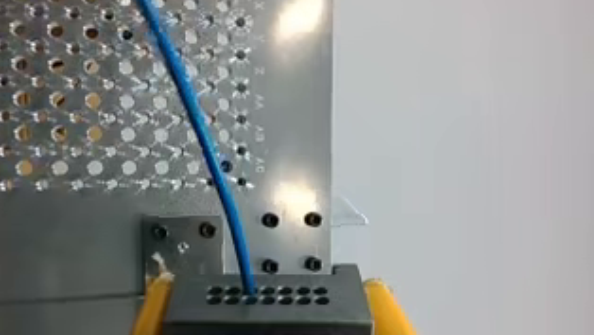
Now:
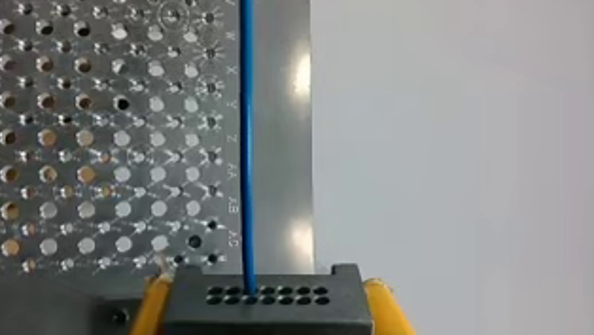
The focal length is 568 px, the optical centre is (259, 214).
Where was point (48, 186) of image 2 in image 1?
[59, 111]
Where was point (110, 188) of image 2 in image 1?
[116, 114]
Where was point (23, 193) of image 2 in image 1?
[35, 118]
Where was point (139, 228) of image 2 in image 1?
[143, 152]
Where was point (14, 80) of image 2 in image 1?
[24, 9]
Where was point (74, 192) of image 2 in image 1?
[81, 117]
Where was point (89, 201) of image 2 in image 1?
[98, 126]
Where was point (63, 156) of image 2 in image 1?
[71, 82]
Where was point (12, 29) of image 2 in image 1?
out of view
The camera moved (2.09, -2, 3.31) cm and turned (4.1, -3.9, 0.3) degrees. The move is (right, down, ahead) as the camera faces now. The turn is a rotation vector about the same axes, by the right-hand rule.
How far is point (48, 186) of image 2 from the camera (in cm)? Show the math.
Match in image 1: (59, 111)
Lens distortion: small
Without the rotation = (59, 111) rotated by (-4.1, 3.9, -0.3) degrees = (103, 155)
Shift in x = 103 − 48 = 55 px
Pixels from centre = 103 − 259 = -156 px
Depth = (focal length × move right − pixels from centre × move ahead) ÷ shift = (568 × 2.09 − (-156) × 3.31) ÷ 55 = (1187.12 − (-516.36)) ÷ 55 = 1703.48 ÷ 55 = 31.0 cm
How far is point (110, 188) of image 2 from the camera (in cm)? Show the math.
Match in image 1: (116, 114)
Lens distortion: small
Without the rotation = (116, 114) rotated by (-4.1, 3.9, -0.3) degrees = (157, 157)
Shift in x = 157 − 110 = 47 px
Pixels from centre = 157 − 259 = -102 px
Depth = (focal length × move right − pixels from centre × move ahead) ÷ shift = (568 × 2.09 − (-102) × 3.31) ÷ 47 = (1187.12 − (-337.62)) ÷ 47 = 1524.74 ÷ 47 = 32.4 cm
